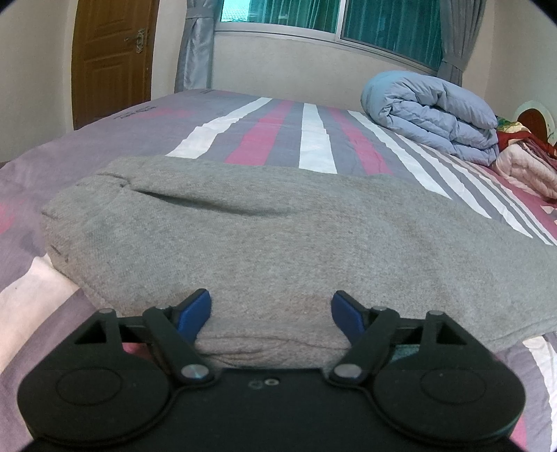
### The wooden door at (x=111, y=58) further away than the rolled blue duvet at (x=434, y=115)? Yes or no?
Yes.

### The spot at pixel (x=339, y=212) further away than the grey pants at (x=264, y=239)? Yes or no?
Yes.

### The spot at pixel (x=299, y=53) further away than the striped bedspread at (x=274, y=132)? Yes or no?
Yes.

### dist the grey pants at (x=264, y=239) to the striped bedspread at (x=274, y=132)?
~37.9cm.

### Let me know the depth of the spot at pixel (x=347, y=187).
~27.6cm.

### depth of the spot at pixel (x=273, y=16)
~125.6cm.

